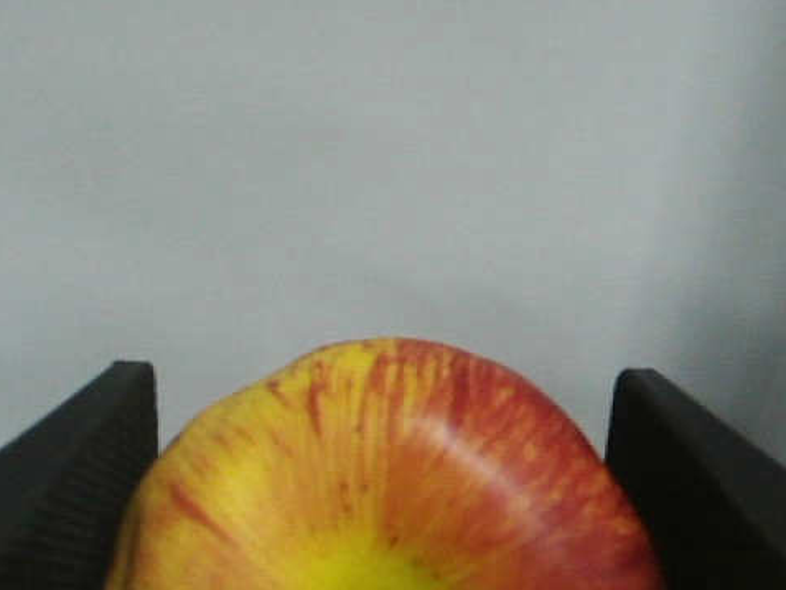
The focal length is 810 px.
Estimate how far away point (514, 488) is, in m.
0.09
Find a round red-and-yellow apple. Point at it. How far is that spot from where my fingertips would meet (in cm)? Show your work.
Where the fingertips would meet: pixel (384, 421), depth ≈ 12.0 cm
Round red-and-yellow apple: pixel (393, 490), depth ≈ 8.9 cm
Ahead = object depth - fingertip depth = 8.9 - 12.0 = -3.1 cm
Right of the fingertips ≈ 0.1 cm
Down from the fingertips ≈ 0.0 cm
Straight-line distance = √(ahead² + right² + down²) = √((-3.1)² + 0.1² + 0.0²) = 3.1 cm
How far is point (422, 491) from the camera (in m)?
0.09
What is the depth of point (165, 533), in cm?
8.7
